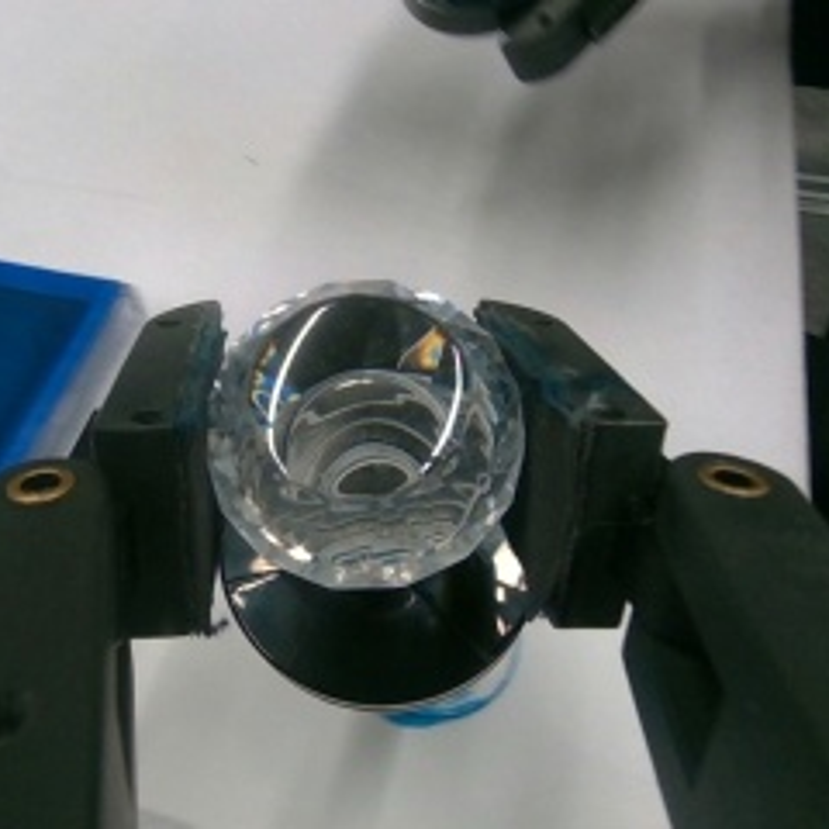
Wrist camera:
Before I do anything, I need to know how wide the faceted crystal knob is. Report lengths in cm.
3.6 centimeters

